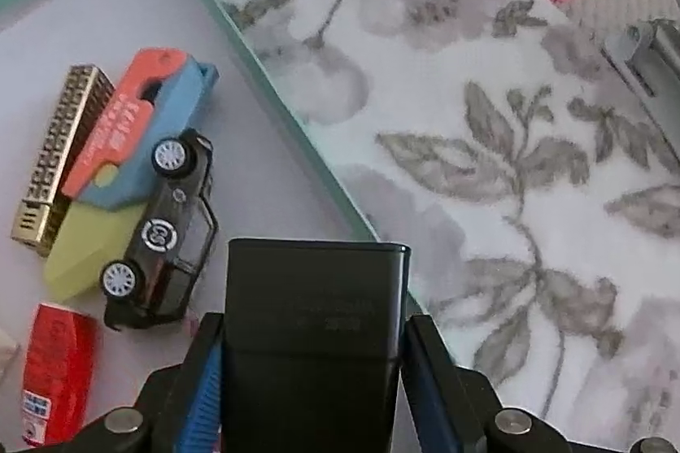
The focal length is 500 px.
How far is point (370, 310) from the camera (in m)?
0.102
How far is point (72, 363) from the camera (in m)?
0.150
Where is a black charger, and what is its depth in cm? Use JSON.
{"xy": [313, 346], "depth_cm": 10.2}
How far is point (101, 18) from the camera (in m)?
0.230
